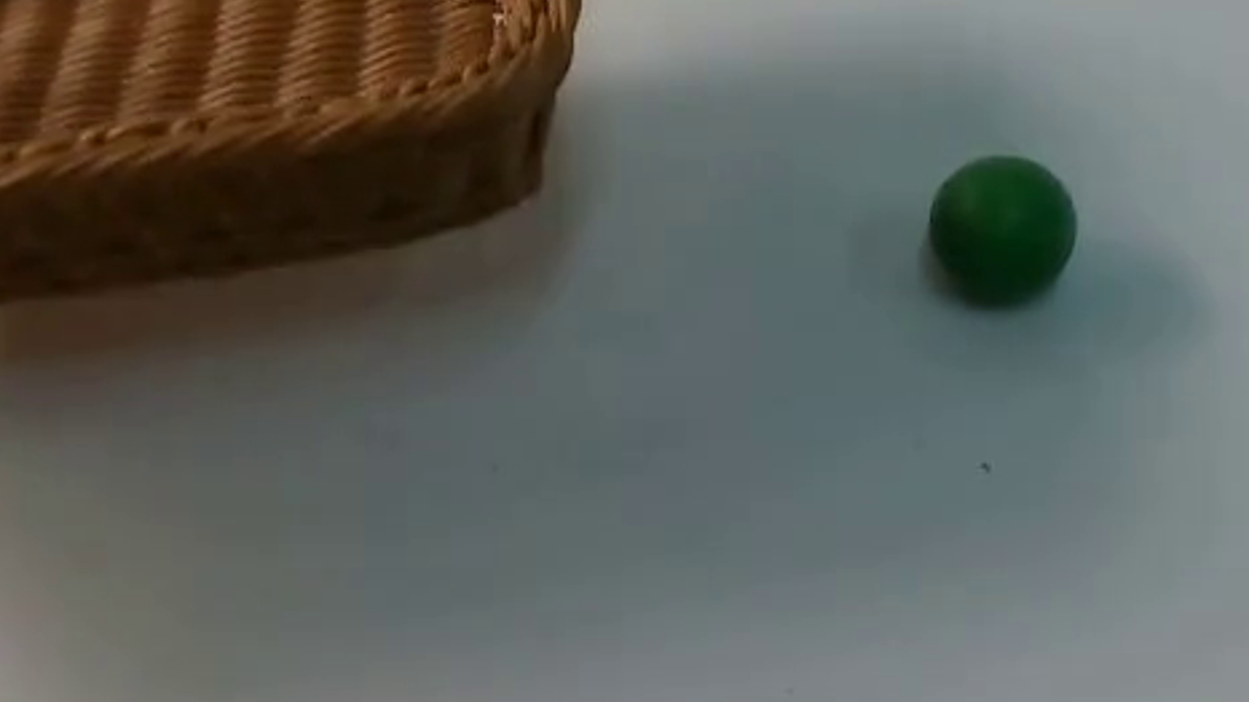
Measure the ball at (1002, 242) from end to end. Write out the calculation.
Actual span ≈ 4.4 cm
Edge pixels: (1002, 156), (1002, 304)
Apparent span = 304 - 156 = 148 px
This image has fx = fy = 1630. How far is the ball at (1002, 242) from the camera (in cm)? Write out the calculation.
Depth = focal length * actual span / apparent span = 1630 * 4.4 / 148 = 48.5 cm
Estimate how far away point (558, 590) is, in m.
0.446
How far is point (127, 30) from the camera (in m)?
0.567
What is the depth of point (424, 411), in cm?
48.9
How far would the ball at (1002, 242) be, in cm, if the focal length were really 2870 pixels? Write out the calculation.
Depth = focal length * actual span / apparent span = 2870 * 4.4 / 148 = 85.3 cm
